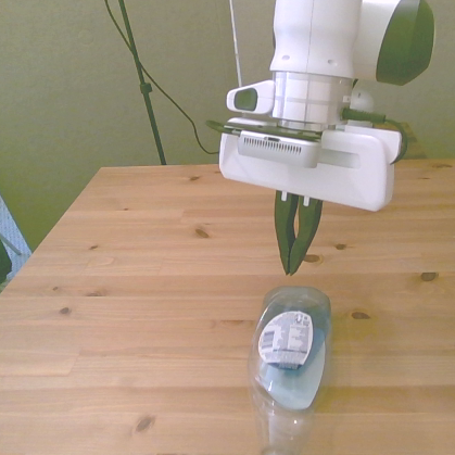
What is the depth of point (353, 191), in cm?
42.6
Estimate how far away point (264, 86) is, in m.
0.432
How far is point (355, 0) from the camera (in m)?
0.403
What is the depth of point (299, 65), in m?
0.404
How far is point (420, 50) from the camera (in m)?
0.465
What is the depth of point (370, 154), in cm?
41.1
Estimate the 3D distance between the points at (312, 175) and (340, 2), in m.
0.167
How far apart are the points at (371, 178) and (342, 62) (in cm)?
11.7
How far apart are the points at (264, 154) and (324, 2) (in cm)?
16.5
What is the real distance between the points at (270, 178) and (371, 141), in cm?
12.1
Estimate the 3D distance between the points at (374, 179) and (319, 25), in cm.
15.3
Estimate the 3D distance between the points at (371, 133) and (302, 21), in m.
0.123
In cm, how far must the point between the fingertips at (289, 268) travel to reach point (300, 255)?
2.2
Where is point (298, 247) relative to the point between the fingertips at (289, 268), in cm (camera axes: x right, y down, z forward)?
1.0, -2.8, -2.4
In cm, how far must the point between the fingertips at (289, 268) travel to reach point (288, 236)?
4.5
